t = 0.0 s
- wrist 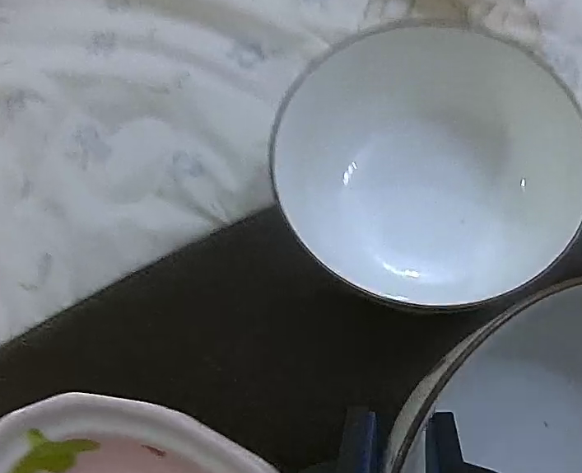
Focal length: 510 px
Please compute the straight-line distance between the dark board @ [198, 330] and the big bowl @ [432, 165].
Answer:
4.9 inches
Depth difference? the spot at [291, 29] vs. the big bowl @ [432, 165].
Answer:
2.3 inches
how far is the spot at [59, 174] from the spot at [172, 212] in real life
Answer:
3.3 inches
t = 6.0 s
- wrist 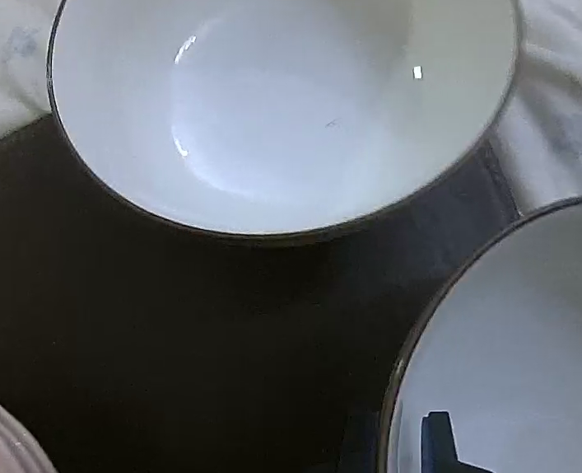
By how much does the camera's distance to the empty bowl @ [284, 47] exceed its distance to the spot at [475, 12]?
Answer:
1.6 inches
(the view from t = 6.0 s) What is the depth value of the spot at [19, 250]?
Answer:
6.3 inches
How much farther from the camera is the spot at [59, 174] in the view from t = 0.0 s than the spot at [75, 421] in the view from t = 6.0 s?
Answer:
4.8 inches
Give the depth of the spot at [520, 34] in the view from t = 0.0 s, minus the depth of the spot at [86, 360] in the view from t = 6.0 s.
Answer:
3.0 inches
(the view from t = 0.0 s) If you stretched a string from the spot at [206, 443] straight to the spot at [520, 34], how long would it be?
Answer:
9.3 inches
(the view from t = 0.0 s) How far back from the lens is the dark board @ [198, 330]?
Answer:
8.7 inches
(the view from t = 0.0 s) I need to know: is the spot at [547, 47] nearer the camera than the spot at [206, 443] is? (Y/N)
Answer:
N
